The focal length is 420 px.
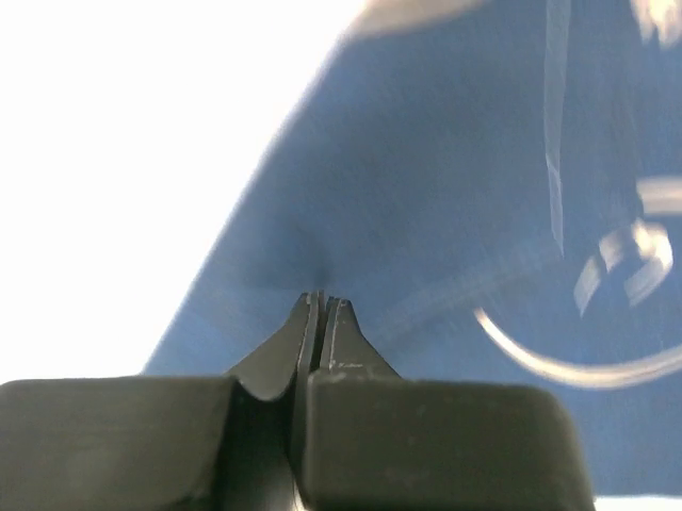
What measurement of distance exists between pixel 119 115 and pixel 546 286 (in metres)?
0.19

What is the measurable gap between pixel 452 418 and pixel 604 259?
19.3 cm

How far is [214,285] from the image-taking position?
0.18 meters

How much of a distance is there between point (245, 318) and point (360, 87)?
4.31 inches

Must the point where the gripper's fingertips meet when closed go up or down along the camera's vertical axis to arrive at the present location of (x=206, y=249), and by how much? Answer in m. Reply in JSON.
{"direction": "up", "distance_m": 0.021}

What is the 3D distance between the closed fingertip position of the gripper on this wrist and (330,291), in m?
0.03

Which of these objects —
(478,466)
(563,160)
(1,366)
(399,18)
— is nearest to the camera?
(478,466)

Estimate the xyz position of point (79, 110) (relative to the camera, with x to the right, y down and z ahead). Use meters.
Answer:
(-0.094, -0.054, 0.149)

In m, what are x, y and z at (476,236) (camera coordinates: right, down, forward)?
(0.058, -0.010, 0.179)

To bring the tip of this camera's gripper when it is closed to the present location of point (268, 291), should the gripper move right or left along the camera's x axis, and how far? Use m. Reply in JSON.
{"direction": "left", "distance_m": 0.026}

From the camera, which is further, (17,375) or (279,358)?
(17,375)

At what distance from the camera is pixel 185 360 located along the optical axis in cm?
20.0

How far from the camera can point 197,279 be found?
0.18 m

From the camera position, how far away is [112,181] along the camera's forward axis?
0.530 feet

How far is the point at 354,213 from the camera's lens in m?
0.17

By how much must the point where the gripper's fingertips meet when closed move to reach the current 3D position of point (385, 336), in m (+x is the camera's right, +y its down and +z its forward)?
(0.026, 0.018, 0.040)

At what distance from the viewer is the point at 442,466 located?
31 mm

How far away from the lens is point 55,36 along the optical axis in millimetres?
137

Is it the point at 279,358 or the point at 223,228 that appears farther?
the point at 223,228

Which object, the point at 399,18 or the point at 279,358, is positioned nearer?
the point at 279,358

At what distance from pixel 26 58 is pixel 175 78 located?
1.92 inches

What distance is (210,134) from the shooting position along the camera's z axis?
15.5 centimetres

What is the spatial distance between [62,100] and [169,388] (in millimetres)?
156

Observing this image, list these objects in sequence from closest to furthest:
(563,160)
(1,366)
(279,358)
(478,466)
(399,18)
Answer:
(478,466), (279,358), (399,18), (563,160), (1,366)

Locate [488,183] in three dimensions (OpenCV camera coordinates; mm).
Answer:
(59, -31, 168)

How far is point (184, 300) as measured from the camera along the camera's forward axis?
0.19 metres

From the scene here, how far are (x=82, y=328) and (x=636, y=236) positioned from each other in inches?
10.11
